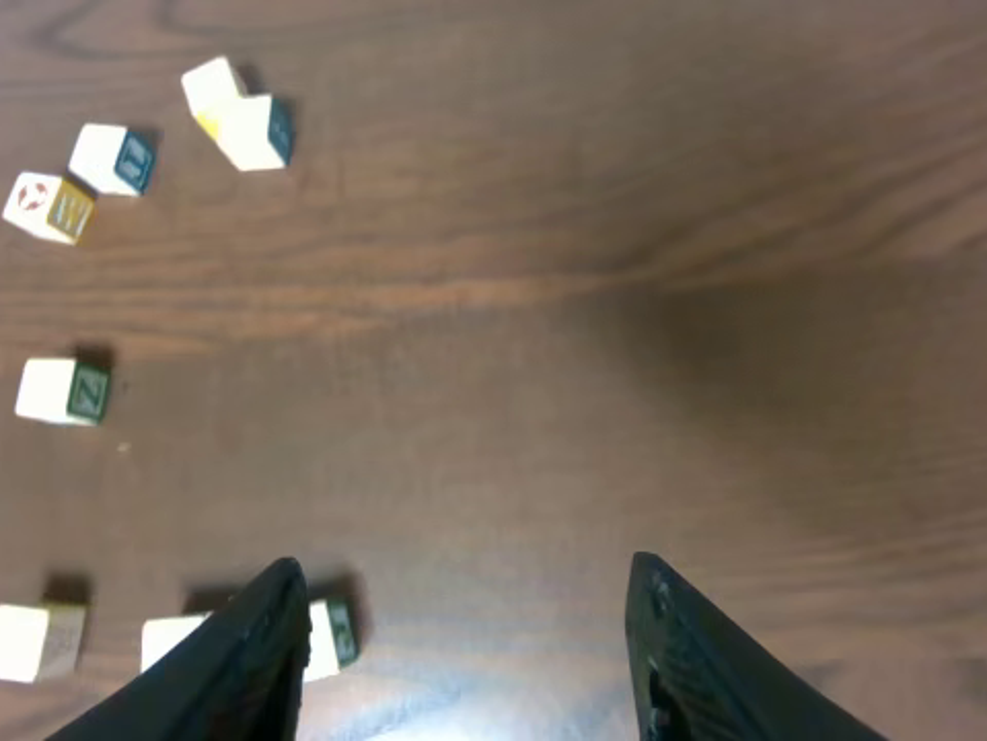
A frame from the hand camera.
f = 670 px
**To crop the football block at (157, 630) out of the photo while keeping the ball block at (46, 208), which edge should you trim from: top or bottom?
[A] top [B] bottom**
B

**Which side of the gripper, right or left, faces away from the white cube at (33, 645) in the camera image?
[A] right [B] left**
A

**Turned upside down, would this picture show the football block at (157, 630) on the gripper's right?
[A] no [B] yes**
B

**Would someone who claims the football block at (157, 630) lies left of the image centre be mistaken?
[A] no [B] yes**
A

**Scanning the photo bottom row first and moving up, which gets encountered earlier, the football block at (157, 630) or the ball block at (46, 208)?
[A] the ball block [B] the football block**
B

